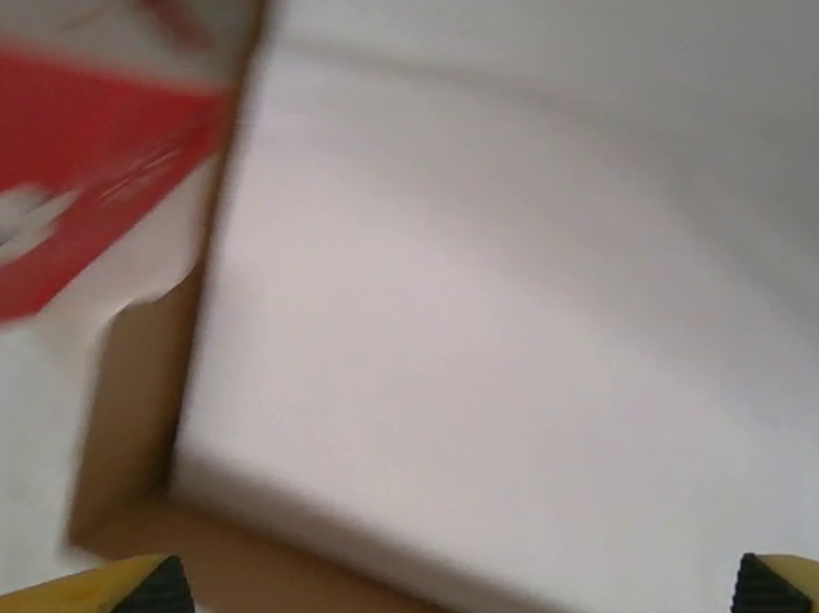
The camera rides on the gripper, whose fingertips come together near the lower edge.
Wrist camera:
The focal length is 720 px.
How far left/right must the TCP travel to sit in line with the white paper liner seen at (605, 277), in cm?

3.9 cm right

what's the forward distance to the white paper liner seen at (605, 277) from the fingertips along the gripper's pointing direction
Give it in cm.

10.9 cm

